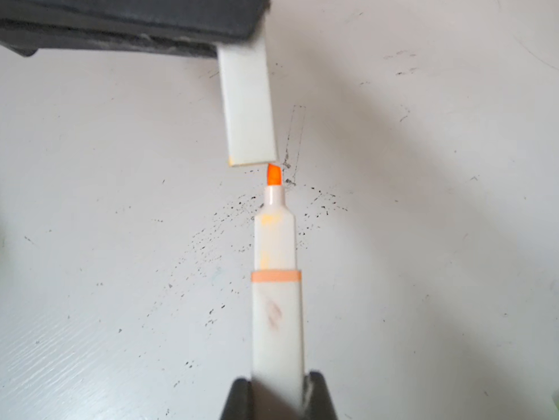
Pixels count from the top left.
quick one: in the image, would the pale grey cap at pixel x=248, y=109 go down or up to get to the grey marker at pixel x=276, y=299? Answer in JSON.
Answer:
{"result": "down"}
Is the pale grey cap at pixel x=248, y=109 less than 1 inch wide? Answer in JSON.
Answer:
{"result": true}
